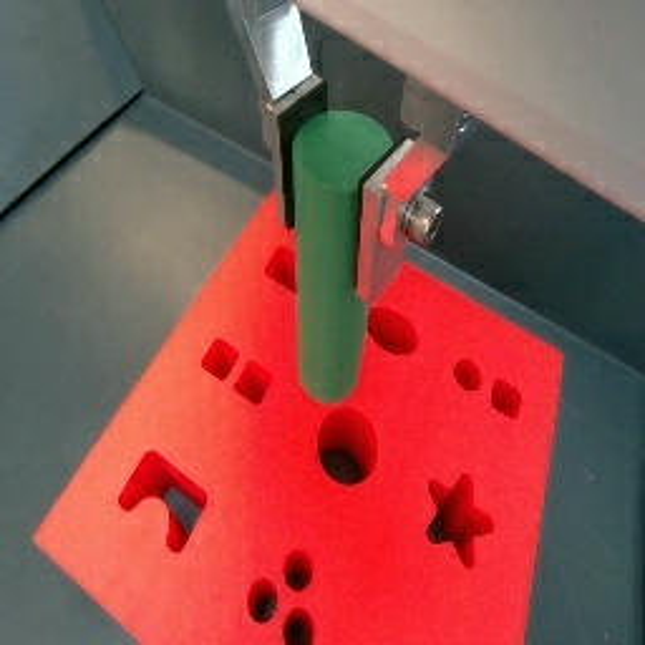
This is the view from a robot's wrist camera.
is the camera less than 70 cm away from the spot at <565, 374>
Yes.
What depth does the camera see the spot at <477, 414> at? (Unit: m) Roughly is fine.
Roughly 0.24 m.
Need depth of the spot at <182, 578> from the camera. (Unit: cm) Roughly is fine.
Roughly 19 cm.
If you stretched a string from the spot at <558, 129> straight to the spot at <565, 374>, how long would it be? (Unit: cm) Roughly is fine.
Roughly 30 cm.
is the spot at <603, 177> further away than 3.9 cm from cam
Yes.
